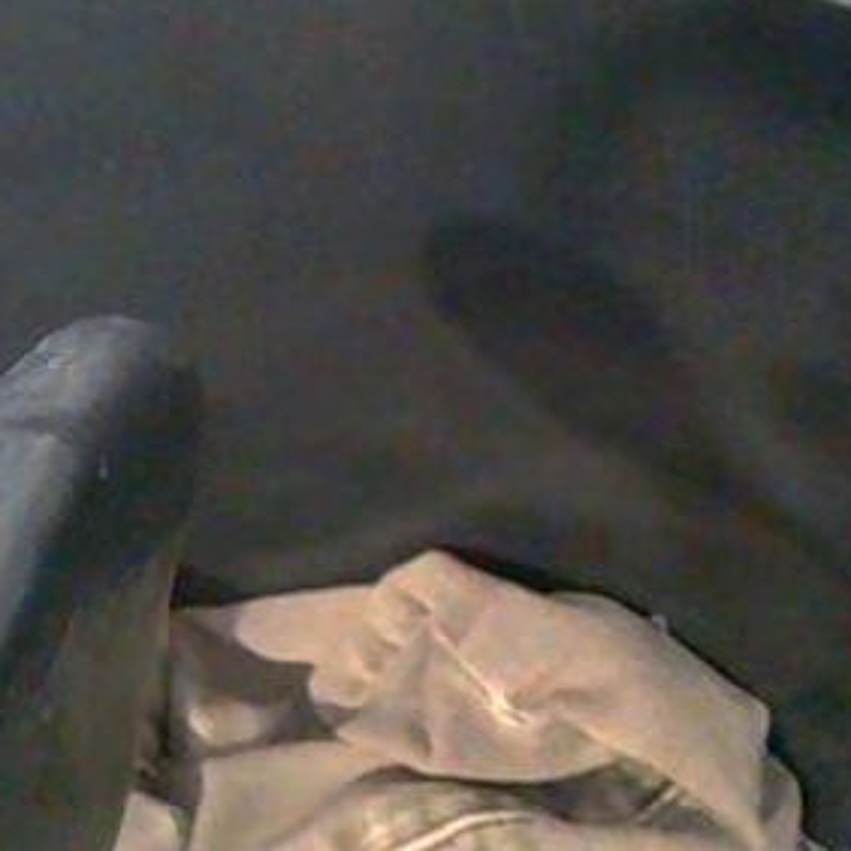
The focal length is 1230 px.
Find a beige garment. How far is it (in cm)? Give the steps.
Position in the image: (460, 819)
Edge pixels: (152, 775), (792, 775)
Size in the image = 792 - 152 = 640 px
True size ≈ 11.8 cm
Distance from the camera = focal length * true size / size in the image = 1230 * 11.8 / 640 = 22.7 cm
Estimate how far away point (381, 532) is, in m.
0.235
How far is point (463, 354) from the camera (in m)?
0.201
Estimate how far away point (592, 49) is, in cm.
14.6
